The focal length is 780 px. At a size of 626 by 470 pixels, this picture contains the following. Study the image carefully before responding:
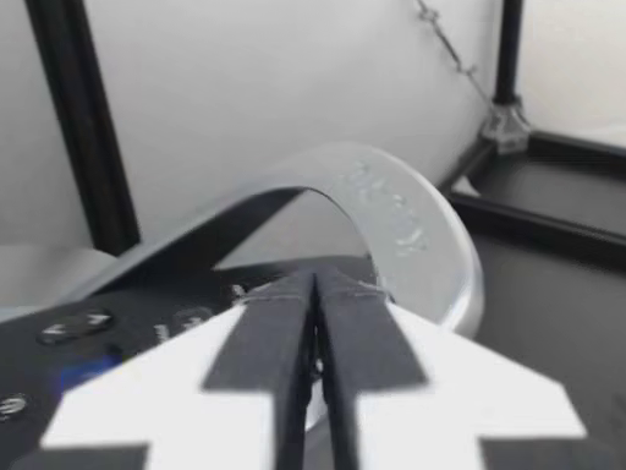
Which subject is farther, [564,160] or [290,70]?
[564,160]

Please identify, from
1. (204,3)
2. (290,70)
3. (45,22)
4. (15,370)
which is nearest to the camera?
(15,370)

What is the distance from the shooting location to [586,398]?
22.90 inches

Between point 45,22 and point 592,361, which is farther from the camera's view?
point 592,361

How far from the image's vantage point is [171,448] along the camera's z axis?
2.38 inches

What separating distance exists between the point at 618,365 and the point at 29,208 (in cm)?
45.3

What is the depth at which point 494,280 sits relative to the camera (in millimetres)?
704

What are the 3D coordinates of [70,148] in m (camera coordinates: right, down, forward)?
(-0.123, -0.044, 0.397)

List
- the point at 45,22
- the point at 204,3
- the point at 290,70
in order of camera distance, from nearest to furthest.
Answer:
the point at 45,22
the point at 204,3
the point at 290,70

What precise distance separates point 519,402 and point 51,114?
14.19 inches

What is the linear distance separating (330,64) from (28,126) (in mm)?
251

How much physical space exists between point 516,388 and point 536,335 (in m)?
0.598

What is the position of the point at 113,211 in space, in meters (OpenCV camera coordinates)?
(-0.106, -0.013, 0.415)

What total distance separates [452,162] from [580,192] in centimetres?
13.6

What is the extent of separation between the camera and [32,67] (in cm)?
37.2

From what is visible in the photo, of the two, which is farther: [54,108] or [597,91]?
[597,91]

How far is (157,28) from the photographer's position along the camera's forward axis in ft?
1.369

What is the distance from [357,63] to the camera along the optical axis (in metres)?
0.599

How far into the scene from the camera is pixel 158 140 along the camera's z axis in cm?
43.9

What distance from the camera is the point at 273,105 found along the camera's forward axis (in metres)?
0.522

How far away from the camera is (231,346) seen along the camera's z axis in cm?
8.3

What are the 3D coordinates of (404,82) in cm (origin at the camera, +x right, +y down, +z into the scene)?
(7.8, -13.1, 67.3)
